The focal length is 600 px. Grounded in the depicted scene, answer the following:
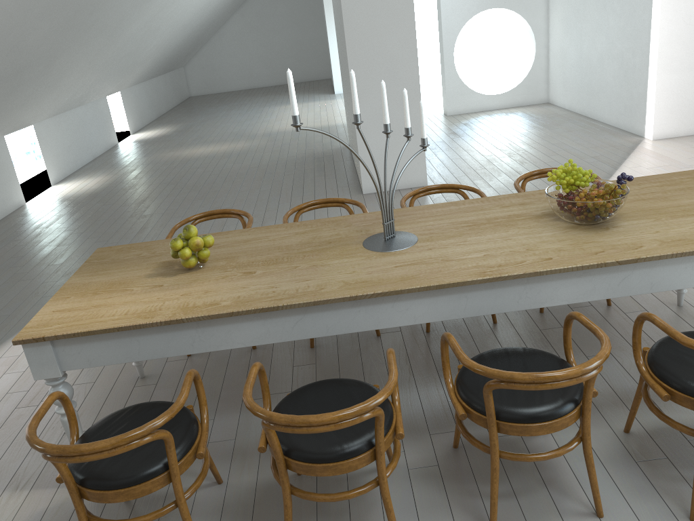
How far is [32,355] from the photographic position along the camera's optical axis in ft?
7.93

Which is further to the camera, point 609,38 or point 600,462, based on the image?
point 609,38

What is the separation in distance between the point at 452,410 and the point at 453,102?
26.4 feet

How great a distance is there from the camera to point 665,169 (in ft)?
19.7

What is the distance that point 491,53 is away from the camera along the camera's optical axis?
654 inches

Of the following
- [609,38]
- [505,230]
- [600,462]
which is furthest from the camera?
[609,38]

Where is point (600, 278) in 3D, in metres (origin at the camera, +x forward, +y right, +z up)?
(2.45, 1.03, -0.15)

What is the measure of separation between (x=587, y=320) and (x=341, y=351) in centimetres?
166

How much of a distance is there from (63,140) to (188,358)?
705 cm

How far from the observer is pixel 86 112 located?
10400 millimetres

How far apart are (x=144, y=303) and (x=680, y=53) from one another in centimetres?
671

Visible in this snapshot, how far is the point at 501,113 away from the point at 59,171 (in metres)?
7.00

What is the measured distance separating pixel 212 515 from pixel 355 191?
4527 millimetres

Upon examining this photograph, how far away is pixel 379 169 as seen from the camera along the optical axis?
21.0 ft

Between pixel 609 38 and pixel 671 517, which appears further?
pixel 609 38

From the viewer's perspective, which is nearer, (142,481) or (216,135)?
(142,481)

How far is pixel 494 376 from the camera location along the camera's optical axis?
75.3 inches

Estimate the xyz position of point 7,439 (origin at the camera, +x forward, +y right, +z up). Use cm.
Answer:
(311, -176, -102)

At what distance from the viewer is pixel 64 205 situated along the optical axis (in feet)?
24.9

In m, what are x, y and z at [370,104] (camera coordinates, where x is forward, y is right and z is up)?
(6.16, 0.24, 1.41)

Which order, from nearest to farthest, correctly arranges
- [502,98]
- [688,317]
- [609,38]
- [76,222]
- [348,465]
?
[348,465] → [688,317] → [76,222] → [609,38] → [502,98]

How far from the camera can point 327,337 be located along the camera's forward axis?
145 inches

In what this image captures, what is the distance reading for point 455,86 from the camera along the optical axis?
33.1 ft
